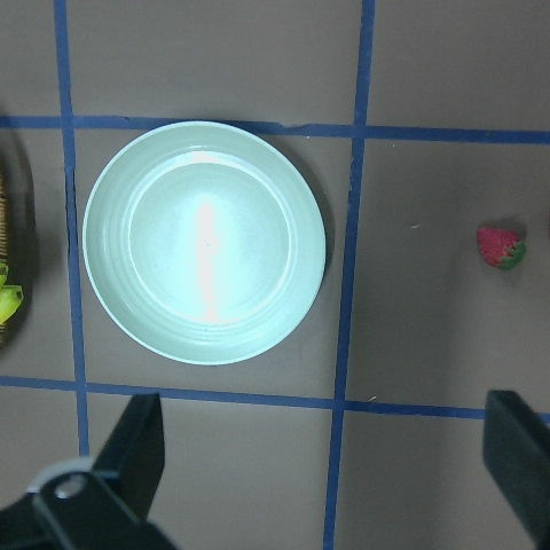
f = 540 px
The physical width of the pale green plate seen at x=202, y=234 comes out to 197 millimeters.
